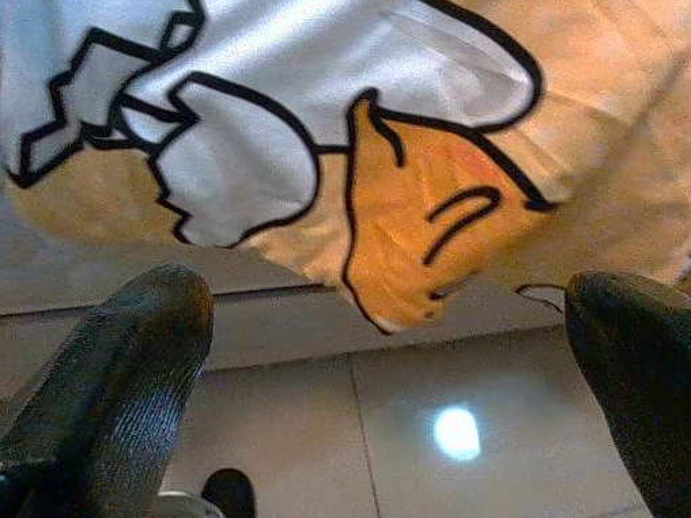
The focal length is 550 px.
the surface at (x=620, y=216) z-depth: 302mm.
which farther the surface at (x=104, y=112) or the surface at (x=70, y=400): The surface at (x=104, y=112).
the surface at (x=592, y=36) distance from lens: 228mm.
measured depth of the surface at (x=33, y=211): 270mm.
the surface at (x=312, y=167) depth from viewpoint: 290mm.
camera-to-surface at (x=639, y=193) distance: 287mm.
